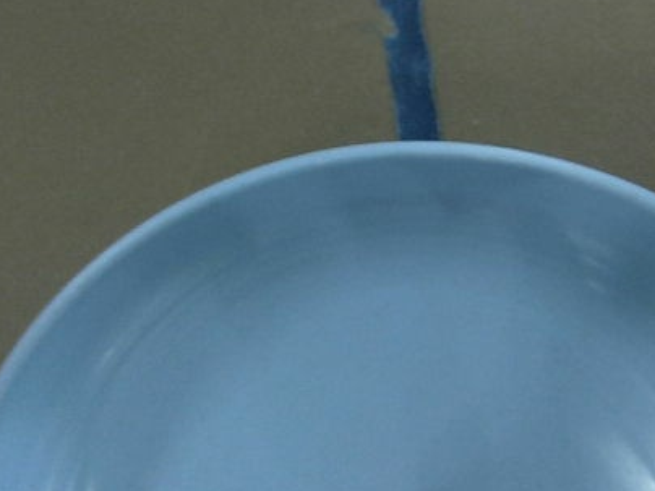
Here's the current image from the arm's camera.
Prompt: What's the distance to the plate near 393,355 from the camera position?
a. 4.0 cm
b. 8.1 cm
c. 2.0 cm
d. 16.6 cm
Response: d

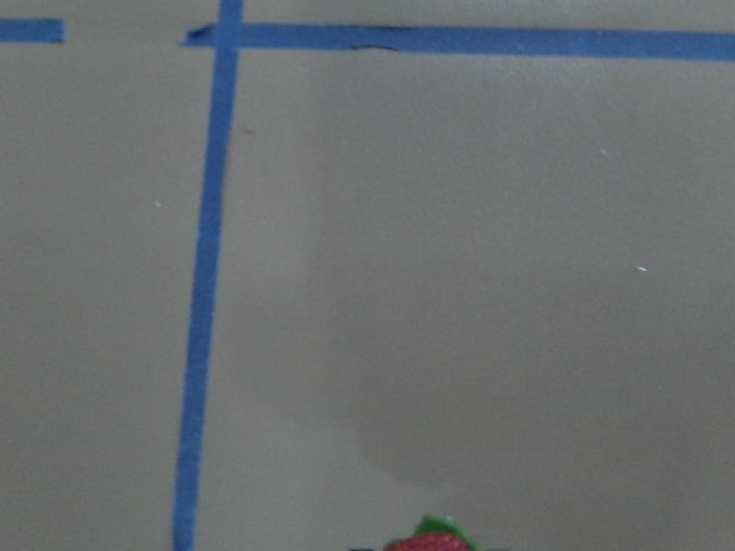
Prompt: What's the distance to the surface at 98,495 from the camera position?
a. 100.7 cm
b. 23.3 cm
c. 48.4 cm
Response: b

